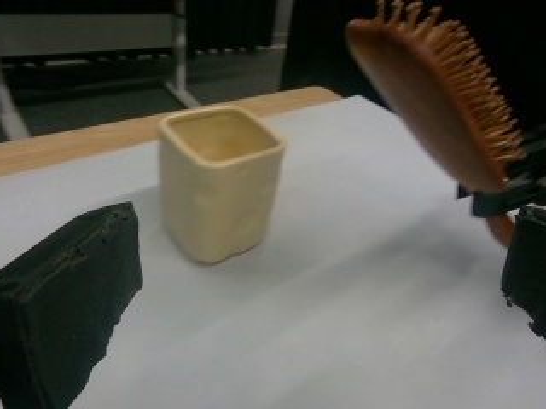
What would you say the width of the cup at <219, 149> is? In inches, please.

3.8

Which of the two, the hairbrush at <418, 55> or the cup at <219, 149>, is further from the camera?

cup

